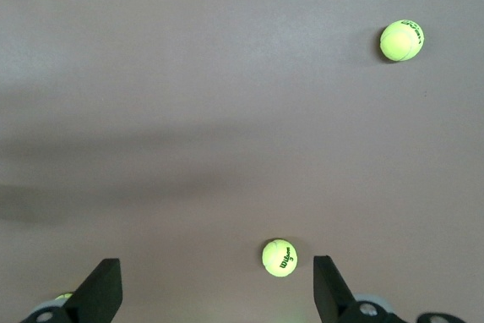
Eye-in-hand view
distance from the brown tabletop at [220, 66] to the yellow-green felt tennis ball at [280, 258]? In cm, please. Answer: I'd say 37.1 centimeters.
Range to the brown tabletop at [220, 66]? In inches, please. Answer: The brown tabletop at [220, 66] sits about 23.5 inches away.
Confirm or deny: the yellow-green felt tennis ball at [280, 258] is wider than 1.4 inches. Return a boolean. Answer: true
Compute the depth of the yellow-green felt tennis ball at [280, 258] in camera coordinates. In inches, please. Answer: The depth is 24.0 inches.
